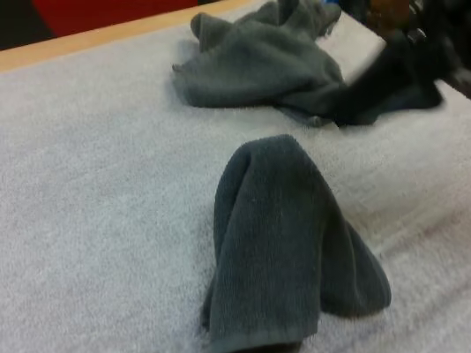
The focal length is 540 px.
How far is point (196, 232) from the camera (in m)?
0.499
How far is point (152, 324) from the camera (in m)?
0.431
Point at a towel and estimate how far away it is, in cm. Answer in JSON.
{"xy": [293, 260], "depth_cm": 39.9}
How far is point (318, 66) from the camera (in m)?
0.634
